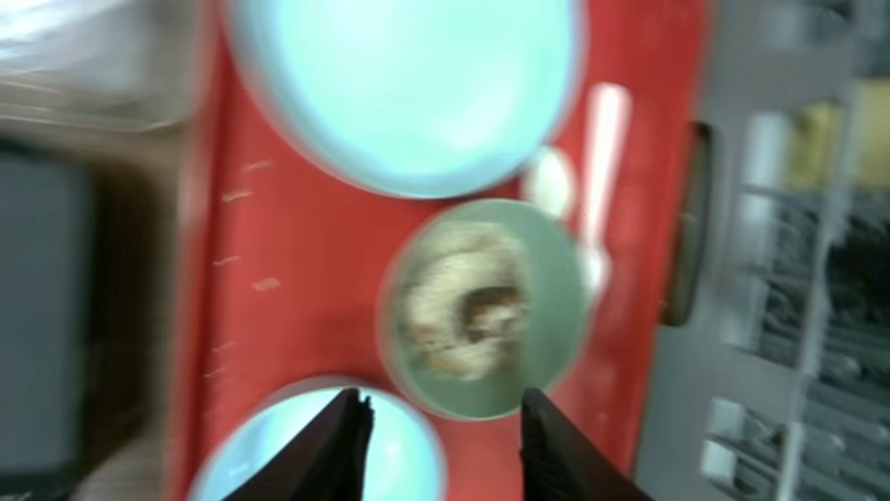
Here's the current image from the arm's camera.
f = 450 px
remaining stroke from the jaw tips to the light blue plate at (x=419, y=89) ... 0.199 metres
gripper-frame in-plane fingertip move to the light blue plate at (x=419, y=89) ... left by 0.015 metres, up by 0.042 metres
